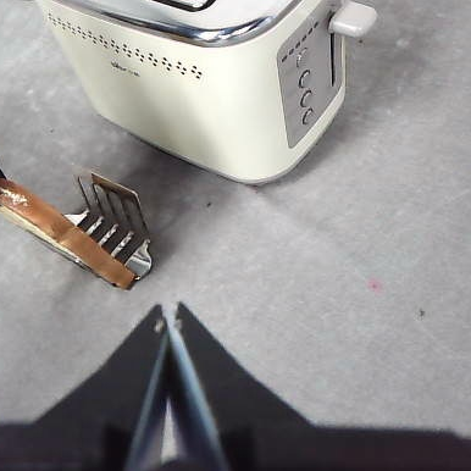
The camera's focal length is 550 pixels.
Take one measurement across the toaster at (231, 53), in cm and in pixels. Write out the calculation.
Physical size ≈ 24.5 cm
Edges: (64, 53), (345, 53)
Size in the image = 345 − 64 = 281 px
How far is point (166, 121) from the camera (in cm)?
47.5
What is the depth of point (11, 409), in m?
0.442
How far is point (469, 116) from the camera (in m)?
0.482
